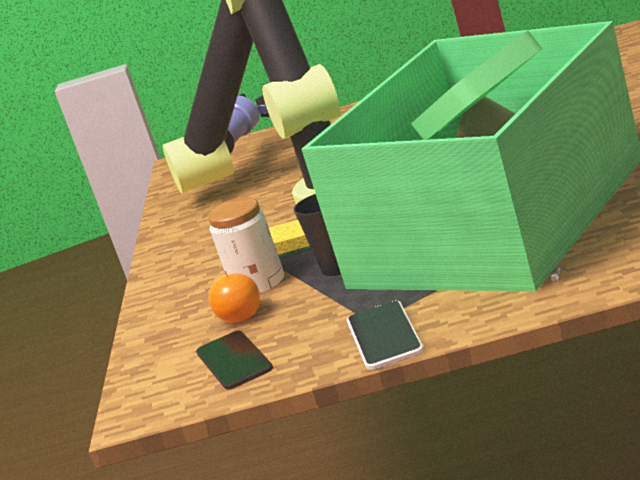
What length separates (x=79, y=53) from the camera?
15.059 feet

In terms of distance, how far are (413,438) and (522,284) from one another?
1.286 metres

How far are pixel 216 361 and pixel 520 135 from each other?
0.505 m

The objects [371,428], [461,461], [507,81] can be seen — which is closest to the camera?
[507,81]

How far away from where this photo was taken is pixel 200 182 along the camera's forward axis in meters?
2.458

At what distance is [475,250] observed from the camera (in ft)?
6.099

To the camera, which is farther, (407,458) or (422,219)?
(407,458)

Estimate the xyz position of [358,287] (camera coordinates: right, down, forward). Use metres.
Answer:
(0.054, 0.067, 2.001)

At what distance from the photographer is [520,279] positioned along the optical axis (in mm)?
1843

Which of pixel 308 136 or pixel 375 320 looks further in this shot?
pixel 308 136

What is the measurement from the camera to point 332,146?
1.904 meters

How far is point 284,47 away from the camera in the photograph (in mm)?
2253

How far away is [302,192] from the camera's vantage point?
2.315 metres

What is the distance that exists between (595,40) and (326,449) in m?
1.415

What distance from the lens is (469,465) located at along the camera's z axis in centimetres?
291.8

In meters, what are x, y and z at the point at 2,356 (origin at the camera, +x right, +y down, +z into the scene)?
(-0.926, 0.340, 4.125)

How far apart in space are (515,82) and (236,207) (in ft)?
1.561

